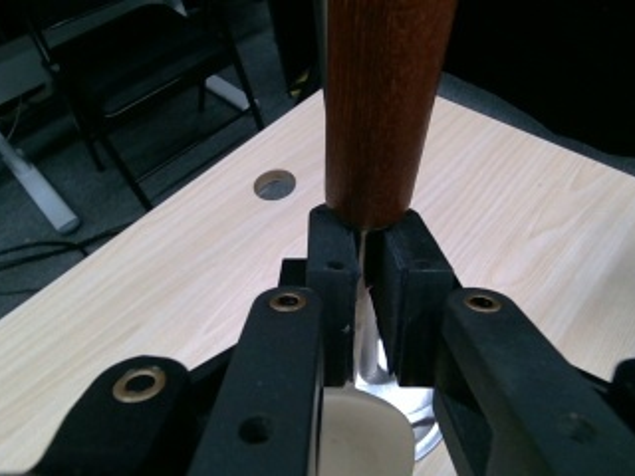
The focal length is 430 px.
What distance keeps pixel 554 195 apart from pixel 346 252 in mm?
436

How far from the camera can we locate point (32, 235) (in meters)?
1.395

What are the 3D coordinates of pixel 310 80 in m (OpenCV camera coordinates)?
(-0.024, -0.569, 1.547)

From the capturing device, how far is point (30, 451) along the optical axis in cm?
34.6

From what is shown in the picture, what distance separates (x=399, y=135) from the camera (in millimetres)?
78

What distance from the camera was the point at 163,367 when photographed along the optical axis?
0.063 meters

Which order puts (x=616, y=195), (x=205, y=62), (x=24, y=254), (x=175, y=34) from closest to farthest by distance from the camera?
(x=616, y=195) < (x=205, y=62) < (x=175, y=34) < (x=24, y=254)

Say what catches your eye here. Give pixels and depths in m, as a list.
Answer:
- wooden handle (383, 98): 0.072 m

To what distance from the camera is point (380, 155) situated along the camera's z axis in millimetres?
81

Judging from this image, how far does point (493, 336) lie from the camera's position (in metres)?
0.065

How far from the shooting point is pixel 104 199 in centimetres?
144.9

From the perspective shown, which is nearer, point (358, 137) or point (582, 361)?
point (358, 137)

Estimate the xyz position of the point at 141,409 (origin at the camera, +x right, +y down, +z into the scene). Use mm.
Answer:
(-23, 22, 56)

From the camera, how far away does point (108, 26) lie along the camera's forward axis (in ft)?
4.060

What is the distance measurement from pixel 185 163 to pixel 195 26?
1.531 feet

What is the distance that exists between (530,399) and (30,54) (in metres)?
1.718

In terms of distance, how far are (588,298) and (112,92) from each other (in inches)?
41.58

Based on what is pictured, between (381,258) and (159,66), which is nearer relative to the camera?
(381,258)
